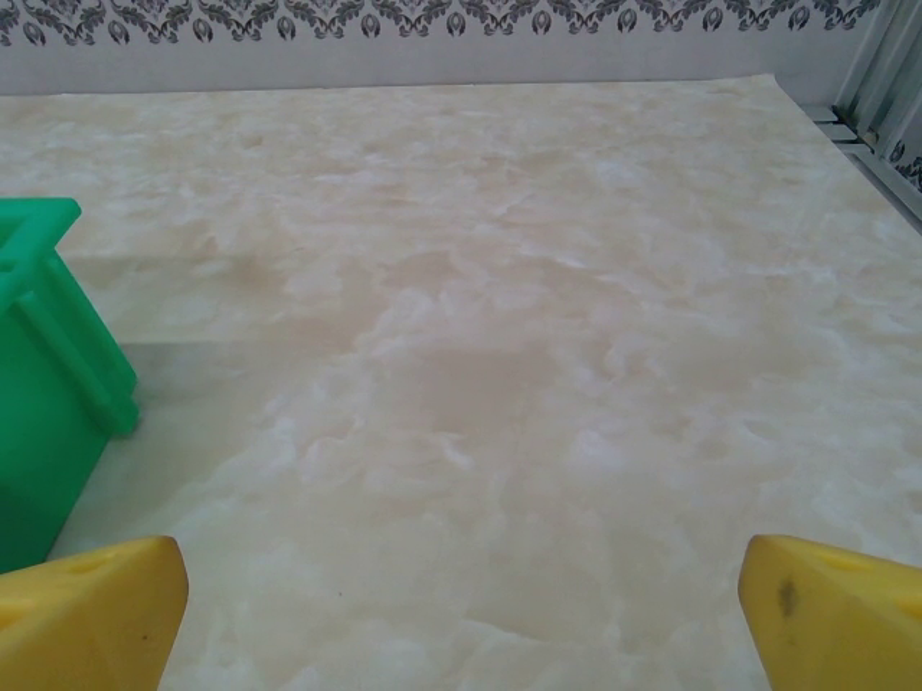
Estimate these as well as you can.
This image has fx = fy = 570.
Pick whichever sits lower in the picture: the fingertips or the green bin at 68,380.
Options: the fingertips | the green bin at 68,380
the fingertips
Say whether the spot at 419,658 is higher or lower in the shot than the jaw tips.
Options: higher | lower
lower
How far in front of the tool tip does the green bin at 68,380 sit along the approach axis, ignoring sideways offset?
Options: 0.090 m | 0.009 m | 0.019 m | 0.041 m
0.090 m
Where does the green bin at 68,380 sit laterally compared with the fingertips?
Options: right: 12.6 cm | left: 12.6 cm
left: 12.6 cm
